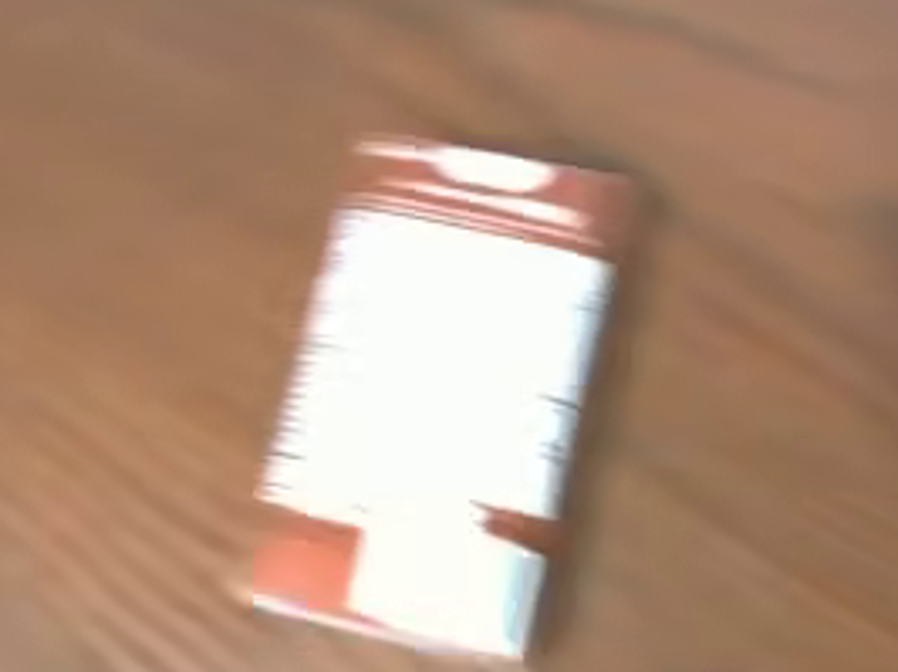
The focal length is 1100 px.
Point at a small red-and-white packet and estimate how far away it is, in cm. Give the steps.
Pixel: (413, 484)
Edges: (381, 638), (489, 153)
Size in pixels = sqrt((489 - 381)^2 + (638 - 153)^2) = 497 px
True size ≈ 15.5 cm
Distance = focal length * true size / size in pixels = 1100 * 15.5 / 497 = 34.3 cm
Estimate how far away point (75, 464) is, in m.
0.361
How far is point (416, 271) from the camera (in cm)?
33.4
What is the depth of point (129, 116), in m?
0.399
